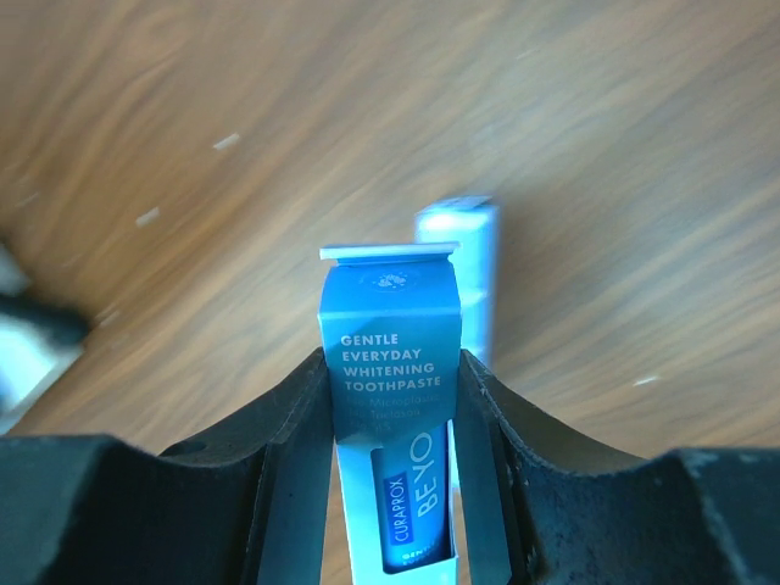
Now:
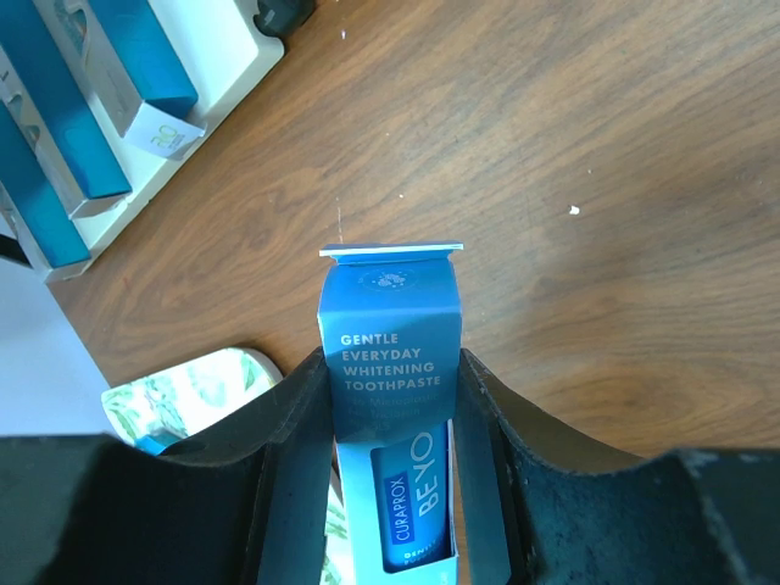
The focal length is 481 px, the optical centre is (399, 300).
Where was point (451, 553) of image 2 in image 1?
moved
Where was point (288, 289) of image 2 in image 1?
hidden
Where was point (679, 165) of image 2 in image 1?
hidden
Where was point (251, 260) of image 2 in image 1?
hidden
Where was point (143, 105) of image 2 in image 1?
out of view
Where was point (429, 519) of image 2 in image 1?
moved
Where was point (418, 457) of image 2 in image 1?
moved
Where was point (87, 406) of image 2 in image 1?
out of view
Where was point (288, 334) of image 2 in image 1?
hidden
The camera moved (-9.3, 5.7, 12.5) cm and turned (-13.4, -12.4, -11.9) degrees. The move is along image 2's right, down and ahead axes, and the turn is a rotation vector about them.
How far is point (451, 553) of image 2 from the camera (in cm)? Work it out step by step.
Match in image 1: it moved, so can't triangulate
Estimated depth ≈ 16.5 cm
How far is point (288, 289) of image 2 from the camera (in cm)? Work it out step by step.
Match in image 1: hidden, so can't triangulate
Estimated depth ≈ 39.4 cm
